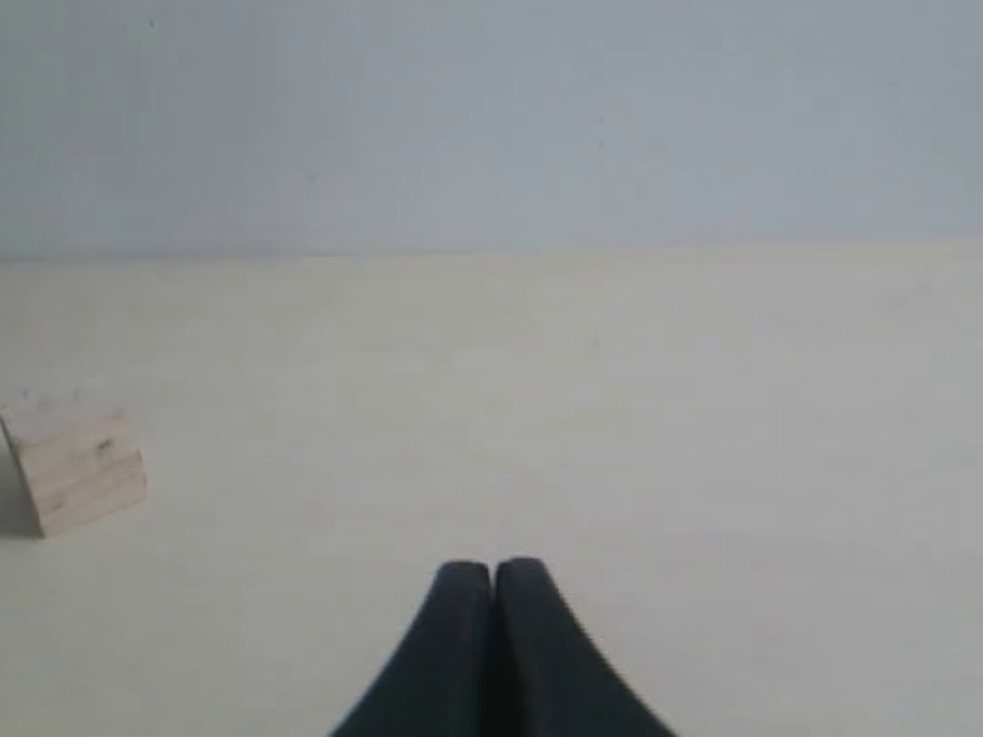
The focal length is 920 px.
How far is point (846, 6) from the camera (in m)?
0.606
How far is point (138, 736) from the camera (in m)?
0.333
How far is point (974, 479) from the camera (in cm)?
46.0
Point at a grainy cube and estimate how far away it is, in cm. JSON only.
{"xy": [73, 460], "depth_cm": 42.2}
